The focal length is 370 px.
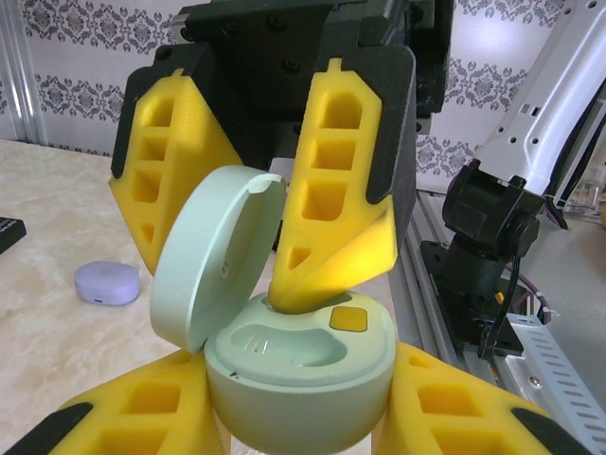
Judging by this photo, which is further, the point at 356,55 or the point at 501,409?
the point at 356,55

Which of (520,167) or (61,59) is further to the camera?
(61,59)

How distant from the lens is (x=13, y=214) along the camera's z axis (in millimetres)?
466

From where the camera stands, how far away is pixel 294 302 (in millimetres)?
91

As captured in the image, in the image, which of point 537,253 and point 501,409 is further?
point 537,253

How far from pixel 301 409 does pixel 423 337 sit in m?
0.35

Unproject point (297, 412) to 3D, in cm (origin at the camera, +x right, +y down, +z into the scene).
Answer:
(0.0, 3.1, 6.2)

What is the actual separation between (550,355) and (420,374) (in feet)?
1.29

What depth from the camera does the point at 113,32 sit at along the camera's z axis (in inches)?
25.48

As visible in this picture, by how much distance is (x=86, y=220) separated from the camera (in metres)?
0.48

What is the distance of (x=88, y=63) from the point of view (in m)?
0.68

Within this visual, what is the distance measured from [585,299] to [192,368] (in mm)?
564

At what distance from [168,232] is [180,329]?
4.9cm

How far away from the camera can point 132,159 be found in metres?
0.12

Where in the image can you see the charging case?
(298, 365)

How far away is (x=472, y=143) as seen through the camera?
0.67m

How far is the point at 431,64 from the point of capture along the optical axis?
11.9 centimetres

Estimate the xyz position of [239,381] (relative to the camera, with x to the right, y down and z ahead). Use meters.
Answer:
(-0.010, 0.026, 0.064)
